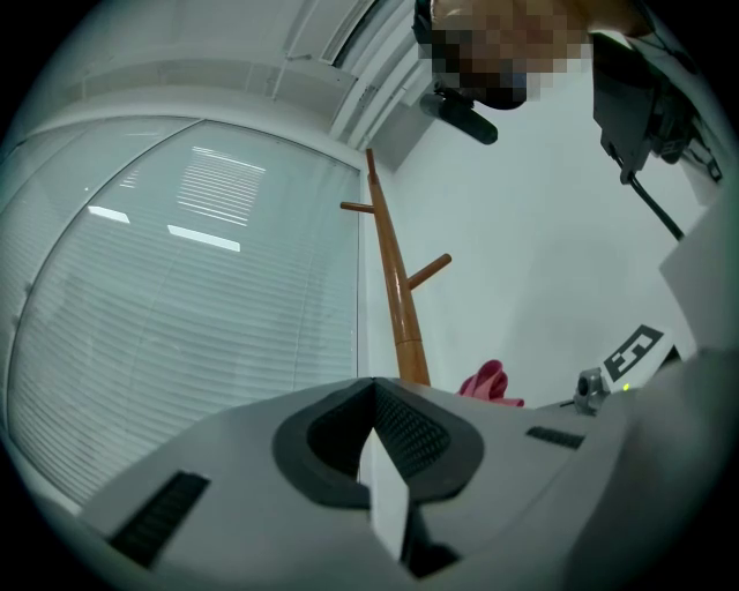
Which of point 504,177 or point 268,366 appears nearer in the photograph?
point 268,366

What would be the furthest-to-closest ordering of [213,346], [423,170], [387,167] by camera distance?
[387,167], [423,170], [213,346]

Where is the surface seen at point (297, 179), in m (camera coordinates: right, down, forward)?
(-0.312, -0.488, 0.628)

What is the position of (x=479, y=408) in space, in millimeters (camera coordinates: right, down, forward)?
(47, 50, 61)

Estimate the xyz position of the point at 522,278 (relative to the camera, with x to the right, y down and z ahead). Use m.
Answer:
(0.422, -0.044, 0.395)

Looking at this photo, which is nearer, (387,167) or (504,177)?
(504,177)

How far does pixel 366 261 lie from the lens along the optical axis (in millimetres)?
594

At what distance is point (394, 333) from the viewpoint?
0.201 meters

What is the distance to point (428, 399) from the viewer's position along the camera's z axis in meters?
0.074

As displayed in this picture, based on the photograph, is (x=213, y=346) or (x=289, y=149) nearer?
(x=213, y=346)

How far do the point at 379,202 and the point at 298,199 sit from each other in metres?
0.415

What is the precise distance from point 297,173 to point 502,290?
90.2cm

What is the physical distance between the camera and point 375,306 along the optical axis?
1.729ft

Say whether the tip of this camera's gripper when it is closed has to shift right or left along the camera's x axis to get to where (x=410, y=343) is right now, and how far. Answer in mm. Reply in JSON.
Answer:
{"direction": "right", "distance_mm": 35}

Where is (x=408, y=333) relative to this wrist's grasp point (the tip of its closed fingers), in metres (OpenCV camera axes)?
(0.034, -0.010, 0.080)

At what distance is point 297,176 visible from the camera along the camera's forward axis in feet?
2.091

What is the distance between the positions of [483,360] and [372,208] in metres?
0.497

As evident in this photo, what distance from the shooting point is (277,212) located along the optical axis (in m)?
0.512

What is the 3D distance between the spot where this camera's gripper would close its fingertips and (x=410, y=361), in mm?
75

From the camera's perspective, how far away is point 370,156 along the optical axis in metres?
0.360

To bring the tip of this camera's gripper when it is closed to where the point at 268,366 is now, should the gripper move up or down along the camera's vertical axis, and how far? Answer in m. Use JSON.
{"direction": "down", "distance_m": 0.108}

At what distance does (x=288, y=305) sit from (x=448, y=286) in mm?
527

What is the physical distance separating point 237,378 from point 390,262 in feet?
1.267

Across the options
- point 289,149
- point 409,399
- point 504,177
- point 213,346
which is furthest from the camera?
point 289,149

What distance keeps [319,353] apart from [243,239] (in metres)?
0.383

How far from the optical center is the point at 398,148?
1.293 m

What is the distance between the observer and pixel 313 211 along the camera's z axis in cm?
59.7
